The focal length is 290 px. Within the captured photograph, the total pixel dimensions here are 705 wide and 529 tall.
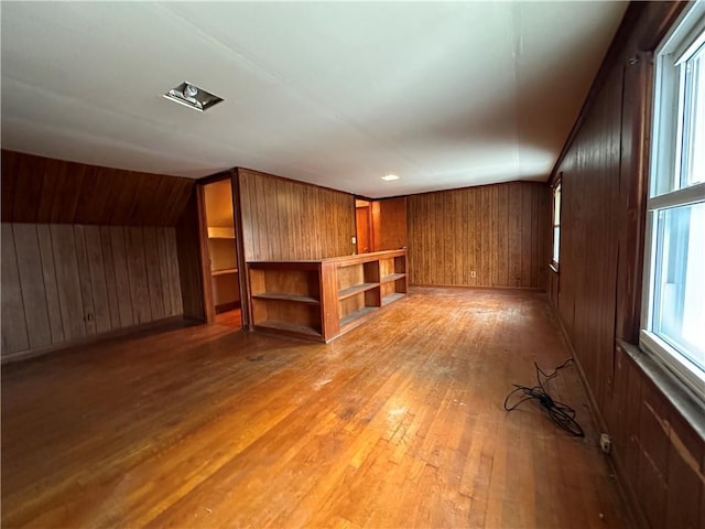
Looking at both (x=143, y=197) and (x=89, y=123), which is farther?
(x=143, y=197)

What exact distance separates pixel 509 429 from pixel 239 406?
1.84 meters

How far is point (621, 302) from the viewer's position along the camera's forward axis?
1.43m

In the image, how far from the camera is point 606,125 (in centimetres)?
177

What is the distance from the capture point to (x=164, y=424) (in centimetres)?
196

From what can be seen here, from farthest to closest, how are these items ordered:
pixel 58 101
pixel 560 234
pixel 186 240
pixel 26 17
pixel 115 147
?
pixel 186 240
pixel 560 234
pixel 115 147
pixel 58 101
pixel 26 17

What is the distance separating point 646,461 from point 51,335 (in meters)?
5.46

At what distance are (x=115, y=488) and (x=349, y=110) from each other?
2.78 meters

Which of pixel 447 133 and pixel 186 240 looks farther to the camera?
pixel 186 240

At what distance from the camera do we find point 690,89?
3.55ft

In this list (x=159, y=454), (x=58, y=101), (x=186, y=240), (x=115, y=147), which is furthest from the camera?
(x=186, y=240)

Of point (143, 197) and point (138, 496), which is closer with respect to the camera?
point (138, 496)

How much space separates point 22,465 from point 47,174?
10.1 ft

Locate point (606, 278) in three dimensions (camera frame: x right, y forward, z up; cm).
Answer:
(148, 169, -8)

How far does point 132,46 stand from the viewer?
150cm

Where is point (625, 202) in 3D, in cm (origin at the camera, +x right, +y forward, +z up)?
(130, 139, 30)

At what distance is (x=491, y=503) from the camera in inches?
50.5

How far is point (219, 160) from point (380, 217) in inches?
186

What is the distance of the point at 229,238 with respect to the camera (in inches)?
221

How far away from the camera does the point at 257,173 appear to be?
4266mm

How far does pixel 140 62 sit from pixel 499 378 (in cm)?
328

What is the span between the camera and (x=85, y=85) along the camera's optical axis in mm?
1831

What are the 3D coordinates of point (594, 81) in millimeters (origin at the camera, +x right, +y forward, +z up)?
(1639, 1973, 1244)
